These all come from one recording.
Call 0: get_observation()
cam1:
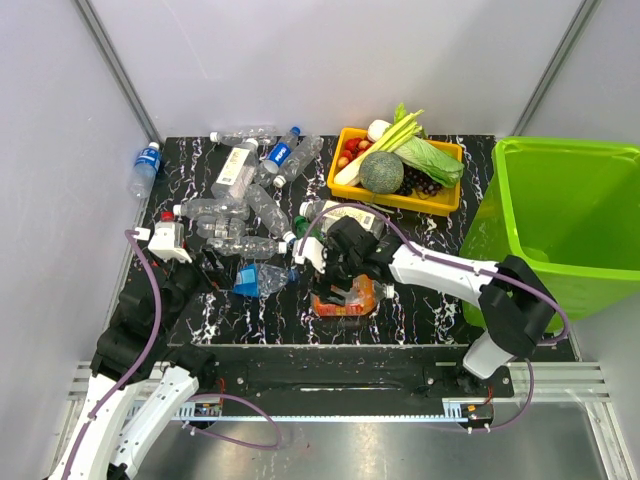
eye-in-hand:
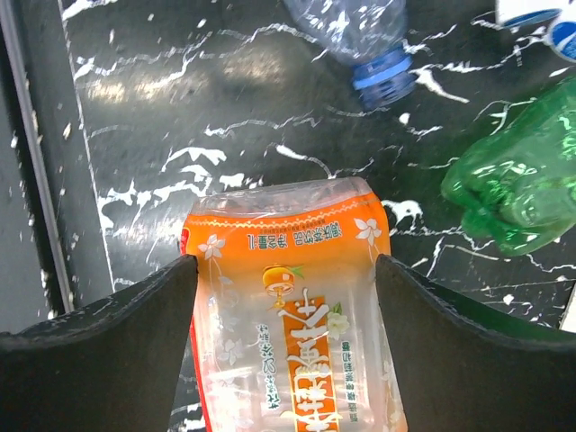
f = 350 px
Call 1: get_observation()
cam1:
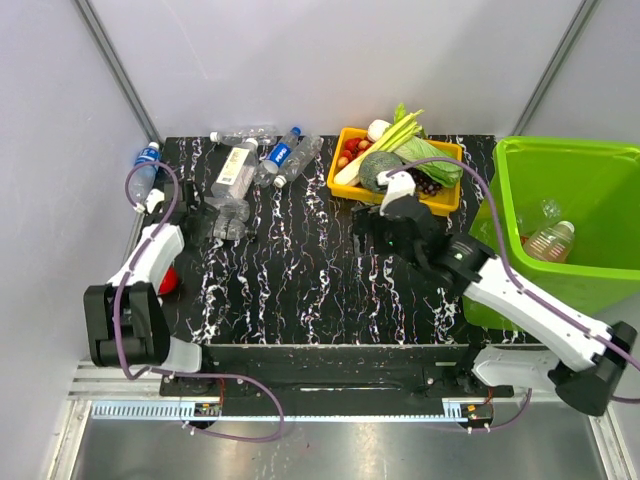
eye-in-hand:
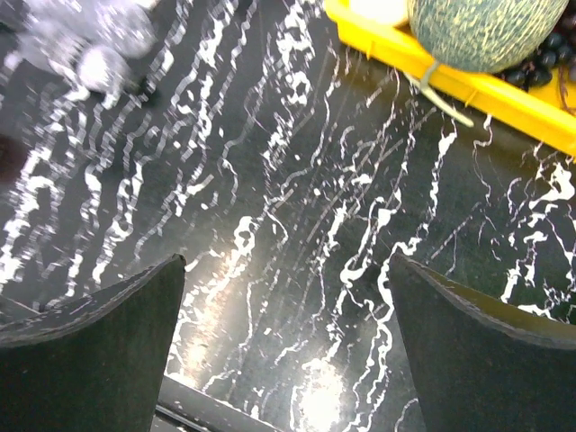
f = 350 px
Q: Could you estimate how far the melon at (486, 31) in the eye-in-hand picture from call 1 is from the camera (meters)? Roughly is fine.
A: The picture puts the melon at (486, 31) in the eye-in-hand picture from call 1 at a depth of 0.26 m.
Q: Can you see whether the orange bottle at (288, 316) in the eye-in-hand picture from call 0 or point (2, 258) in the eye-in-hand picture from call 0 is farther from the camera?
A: Given the orange bottle at (288, 316) in the eye-in-hand picture from call 0 and point (2, 258) in the eye-in-hand picture from call 0, the farther one from the lens is point (2, 258) in the eye-in-hand picture from call 0.
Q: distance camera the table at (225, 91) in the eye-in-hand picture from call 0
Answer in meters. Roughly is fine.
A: The depth of the table at (225, 91) in the eye-in-hand picture from call 0 is 0.21 m.
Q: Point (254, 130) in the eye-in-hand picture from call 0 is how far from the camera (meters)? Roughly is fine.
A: The estimated depth of point (254, 130) in the eye-in-hand picture from call 0 from the camera is 0.21 m.
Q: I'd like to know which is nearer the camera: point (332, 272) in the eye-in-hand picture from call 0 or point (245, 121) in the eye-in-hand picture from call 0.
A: Of point (332, 272) in the eye-in-hand picture from call 0 and point (245, 121) in the eye-in-hand picture from call 0, the one in front from the camera's view is point (332, 272) in the eye-in-hand picture from call 0.
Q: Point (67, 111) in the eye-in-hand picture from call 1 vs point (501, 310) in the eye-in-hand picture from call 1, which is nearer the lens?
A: Of the two, point (67, 111) in the eye-in-hand picture from call 1 and point (501, 310) in the eye-in-hand picture from call 1, the one nearest the camera is point (501, 310) in the eye-in-hand picture from call 1.
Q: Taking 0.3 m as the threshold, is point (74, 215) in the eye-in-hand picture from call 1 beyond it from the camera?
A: yes
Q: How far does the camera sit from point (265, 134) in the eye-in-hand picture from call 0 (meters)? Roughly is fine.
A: The distance from the camera to point (265, 134) in the eye-in-hand picture from call 0 is 0.21 m.
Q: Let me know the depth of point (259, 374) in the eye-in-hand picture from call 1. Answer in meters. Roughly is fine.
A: The z-distance from the camera to point (259, 374) in the eye-in-hand picture from call 1 is 0.38 m.
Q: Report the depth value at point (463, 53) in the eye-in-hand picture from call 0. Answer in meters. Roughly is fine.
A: The camera is separated from point (463, 53) in the eye-in-hand picture from call 0 by 0.21 m.
